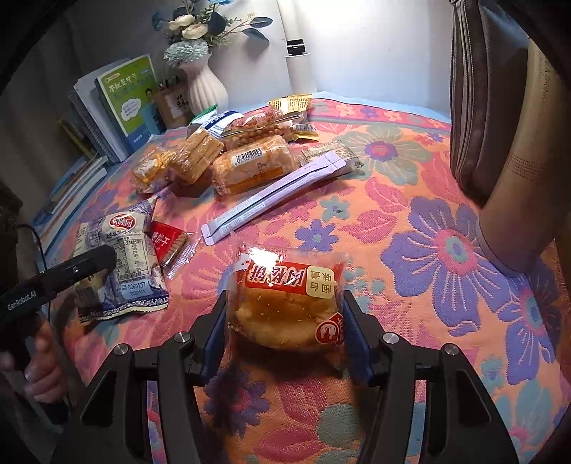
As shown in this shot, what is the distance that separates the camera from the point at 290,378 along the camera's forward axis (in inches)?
4.03

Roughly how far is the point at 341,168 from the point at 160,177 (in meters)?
0.225

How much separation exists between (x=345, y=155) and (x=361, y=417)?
0.688 feet

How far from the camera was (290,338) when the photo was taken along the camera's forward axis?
0.096 m

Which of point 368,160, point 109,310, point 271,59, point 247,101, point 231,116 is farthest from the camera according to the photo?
point 247,101

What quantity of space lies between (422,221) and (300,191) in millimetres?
110

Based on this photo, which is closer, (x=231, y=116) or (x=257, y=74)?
(x=231, y=116)

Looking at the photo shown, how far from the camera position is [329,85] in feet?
1.239

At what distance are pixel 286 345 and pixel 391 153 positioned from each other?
0.736 feet

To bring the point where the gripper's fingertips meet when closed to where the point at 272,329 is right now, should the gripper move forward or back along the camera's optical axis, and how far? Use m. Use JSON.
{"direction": "back", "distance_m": 0.030}

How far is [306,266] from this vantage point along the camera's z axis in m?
0.107

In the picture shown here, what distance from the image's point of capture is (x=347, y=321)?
95mm

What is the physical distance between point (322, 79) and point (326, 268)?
1.457 ft

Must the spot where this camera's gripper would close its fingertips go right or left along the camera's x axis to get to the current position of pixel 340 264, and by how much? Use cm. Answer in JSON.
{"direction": "right", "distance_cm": 3.0}

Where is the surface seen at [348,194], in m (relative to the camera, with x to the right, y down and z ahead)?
(0.058, -0.039, 0.185)

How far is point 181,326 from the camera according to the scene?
133 mm

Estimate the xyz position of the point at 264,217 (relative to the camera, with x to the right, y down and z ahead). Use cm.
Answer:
(-1.6, -1.8, 18.6)

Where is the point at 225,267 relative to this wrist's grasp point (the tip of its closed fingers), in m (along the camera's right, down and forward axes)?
(-0.045, -0.015, 0.032)

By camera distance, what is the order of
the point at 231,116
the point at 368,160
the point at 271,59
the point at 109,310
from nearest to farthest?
the point at 109,310 < the point at 368,160 < the point at 231,116 < the point at 271,59

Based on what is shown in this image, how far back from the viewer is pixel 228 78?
0.420m

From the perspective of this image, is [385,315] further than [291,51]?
No

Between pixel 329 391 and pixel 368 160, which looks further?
pixel 368 160

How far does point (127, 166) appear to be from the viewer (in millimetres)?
374

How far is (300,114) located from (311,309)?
0.247m

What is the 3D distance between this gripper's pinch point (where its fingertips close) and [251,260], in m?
0.034

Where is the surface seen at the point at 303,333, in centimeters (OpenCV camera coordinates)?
(0.9, 4.4, 9.4)

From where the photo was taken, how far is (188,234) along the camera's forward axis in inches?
7.54
